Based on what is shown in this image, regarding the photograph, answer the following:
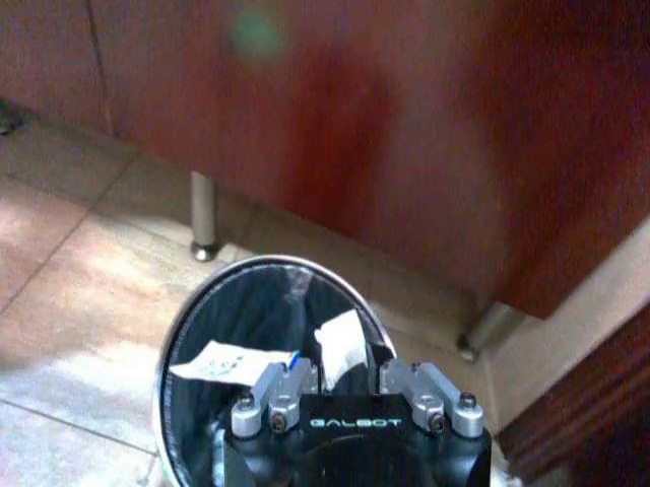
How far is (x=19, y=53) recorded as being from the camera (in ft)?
1.539

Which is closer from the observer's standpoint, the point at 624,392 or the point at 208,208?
the point at 624,392

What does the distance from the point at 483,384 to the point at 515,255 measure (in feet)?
0.959

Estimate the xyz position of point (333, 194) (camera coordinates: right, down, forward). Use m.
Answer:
(0.010, -0.063, 0.510)

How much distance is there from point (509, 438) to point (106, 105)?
798mm

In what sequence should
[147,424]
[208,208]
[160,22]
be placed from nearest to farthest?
1. [160,22]
2. [147,424]
3. [208,208]

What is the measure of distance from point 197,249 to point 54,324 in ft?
0.810

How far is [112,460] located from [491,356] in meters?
0.717

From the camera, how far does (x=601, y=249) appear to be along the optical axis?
48.5 centimetres

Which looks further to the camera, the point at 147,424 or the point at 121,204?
the point at 121,204

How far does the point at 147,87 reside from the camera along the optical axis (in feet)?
1.525

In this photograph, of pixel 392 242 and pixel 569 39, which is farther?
pixel 392 242

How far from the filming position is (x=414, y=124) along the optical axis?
43.2 cm

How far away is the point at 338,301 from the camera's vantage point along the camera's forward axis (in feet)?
1.288

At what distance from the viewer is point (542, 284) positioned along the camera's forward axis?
1.756 ft

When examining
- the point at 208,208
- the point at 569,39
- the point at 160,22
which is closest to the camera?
the point at 569,39

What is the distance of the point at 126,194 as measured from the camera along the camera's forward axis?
72.6 cm

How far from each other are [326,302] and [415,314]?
42.7 centimetres

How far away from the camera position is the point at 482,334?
2.272 feet

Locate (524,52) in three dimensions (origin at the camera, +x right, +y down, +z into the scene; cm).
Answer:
(22.1, -16.6, 36.9)

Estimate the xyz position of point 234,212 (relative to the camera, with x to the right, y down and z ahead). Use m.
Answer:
(-0.220, -0.065, 0.780)

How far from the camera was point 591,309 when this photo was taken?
1.646 ft

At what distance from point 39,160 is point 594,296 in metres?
1.069
